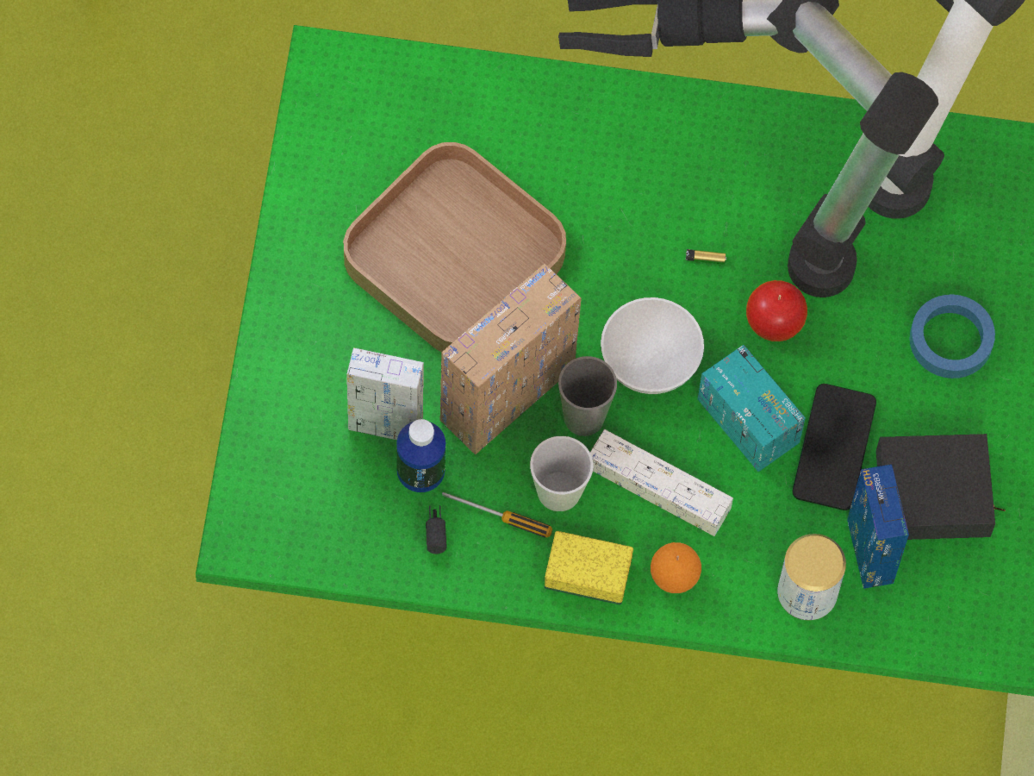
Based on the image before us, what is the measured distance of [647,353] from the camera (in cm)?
511.8

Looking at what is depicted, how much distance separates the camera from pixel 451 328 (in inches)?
201.79

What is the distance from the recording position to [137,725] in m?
5.816

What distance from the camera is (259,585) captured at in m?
4.997

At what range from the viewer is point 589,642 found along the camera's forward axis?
5884mm

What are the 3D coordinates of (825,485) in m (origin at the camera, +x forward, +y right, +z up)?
(5.048, 0.384, -0.121)

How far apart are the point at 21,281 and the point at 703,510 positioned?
4.895 feet

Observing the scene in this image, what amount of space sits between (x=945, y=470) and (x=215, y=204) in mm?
1546

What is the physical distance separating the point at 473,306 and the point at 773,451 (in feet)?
1.405

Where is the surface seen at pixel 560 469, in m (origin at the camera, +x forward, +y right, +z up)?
(5.044, 0.054, -0.101)

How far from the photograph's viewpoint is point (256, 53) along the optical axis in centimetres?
625.2

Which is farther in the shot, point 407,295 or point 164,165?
point 164,165

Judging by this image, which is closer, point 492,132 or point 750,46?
point 492,132

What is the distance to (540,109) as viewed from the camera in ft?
17.241

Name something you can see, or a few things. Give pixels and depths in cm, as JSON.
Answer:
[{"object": "sponge", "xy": [588, 567], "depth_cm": 496.2}]

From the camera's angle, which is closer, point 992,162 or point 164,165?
point 992,162

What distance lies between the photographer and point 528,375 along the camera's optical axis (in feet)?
16.359

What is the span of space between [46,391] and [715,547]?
1.387m
